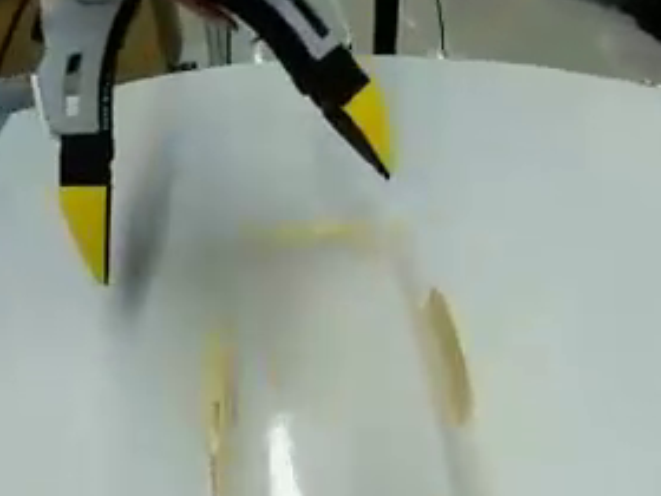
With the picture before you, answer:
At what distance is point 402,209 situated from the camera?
0.994 ft

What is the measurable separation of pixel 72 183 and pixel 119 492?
0.133 m

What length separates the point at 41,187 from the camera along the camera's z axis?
1.054 feet

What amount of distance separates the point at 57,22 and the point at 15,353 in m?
0.168

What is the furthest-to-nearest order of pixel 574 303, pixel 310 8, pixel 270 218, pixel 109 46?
pixel 270 218 > pixel 574 303 > pixel 310 8 > pixel 109 46

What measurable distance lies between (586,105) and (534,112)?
8.4cm

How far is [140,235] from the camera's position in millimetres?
282

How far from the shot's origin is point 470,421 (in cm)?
20.5

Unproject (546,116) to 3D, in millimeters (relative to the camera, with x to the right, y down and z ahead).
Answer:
(196, -126, 414)

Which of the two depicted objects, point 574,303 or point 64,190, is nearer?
point 64,190

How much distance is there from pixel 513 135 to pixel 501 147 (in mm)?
26

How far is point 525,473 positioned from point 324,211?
0.184m

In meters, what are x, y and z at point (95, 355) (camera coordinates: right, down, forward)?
(-0.116, 0.050, 0.221)

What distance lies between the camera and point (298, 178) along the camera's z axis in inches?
12.66

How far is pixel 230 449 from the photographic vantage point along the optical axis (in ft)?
0.625

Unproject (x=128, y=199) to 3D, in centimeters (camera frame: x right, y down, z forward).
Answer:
(-13.0, -3.6, 30.6)

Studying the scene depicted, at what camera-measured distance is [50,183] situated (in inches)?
12.78

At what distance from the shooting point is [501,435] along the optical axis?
200 millimetres

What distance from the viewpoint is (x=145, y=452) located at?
0.188 meters

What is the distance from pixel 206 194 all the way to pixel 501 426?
0.718 feet

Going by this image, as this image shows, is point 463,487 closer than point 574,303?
Yes

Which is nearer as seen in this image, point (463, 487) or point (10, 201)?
point (463, 487)

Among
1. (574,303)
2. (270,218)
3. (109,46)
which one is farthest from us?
(270,218)
